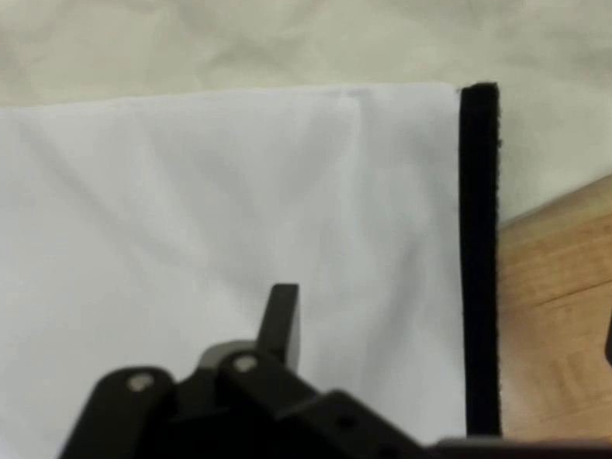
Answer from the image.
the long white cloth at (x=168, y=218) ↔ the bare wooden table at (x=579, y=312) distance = 0.17 m.
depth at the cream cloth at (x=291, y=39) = 0.23 m.
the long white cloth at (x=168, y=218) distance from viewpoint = 0.24 m.
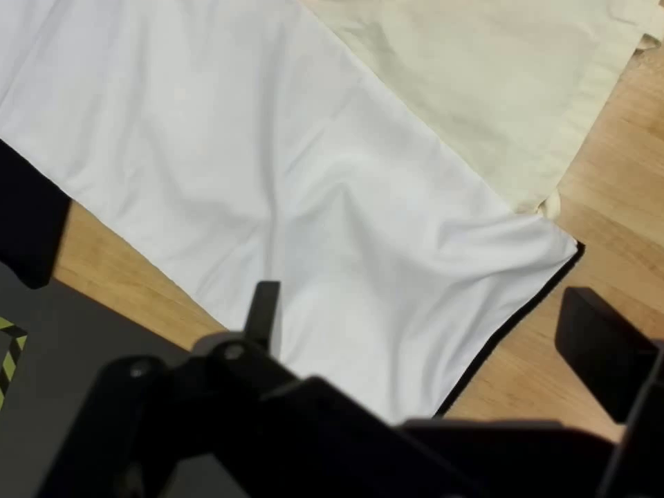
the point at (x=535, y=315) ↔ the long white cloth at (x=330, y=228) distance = 0.21 m.
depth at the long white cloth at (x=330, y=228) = 0.50 m.
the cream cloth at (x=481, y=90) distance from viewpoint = 0.44 m.
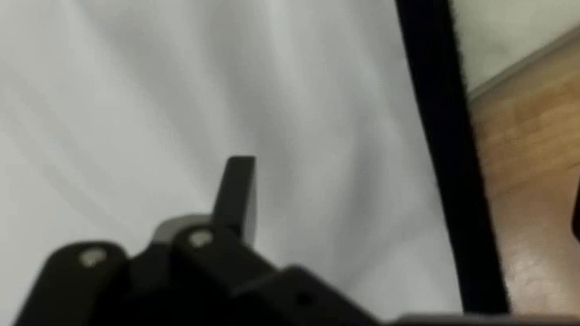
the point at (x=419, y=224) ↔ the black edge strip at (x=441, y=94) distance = 0.05 m.
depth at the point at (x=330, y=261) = 0.21 m.
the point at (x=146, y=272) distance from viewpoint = 0.11 m.
